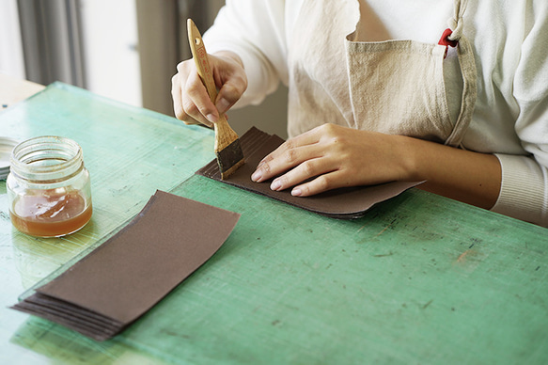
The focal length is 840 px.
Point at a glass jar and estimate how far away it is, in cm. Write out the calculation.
Position in the image: (48, 187)
Edge pixels: (44, 136), (53, 236)
Size in pixels = sqrt((53 - 44)**2 + (236 - 136)**2) = 100 px
True size ~ 8.8 cm
Distance = focal length * true size / size in pixels = 840 * 8.8 / 100 = 73.9 cm
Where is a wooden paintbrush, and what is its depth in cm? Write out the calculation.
Position in the image: (221, 128)
Edge pixels: (189, 19), (232, 171)
Size in pixels = sqrt((232 - 189)**2 + (171 - 19)**2) = 158 px
True size ~ 15.6 cm
Distance = focal length * true size / size in pixels = 840 * 15.6 / 158 = 82.9 cm
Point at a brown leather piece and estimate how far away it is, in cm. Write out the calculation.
Position in the image: (133, 266)
Edge pixels: (49, 319), (224, 210)
Size in pixels = sqrt((224 - 49)**2 + (319 - 210)**2) = 206 px
True size ~ 17.3 cm
Distance = focal length * true size / size in pixels = 840 * 17.3 / 206 = 70.5 cm
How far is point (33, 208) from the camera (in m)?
0.738
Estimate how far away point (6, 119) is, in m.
0.915
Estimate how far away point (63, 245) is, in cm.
74.1
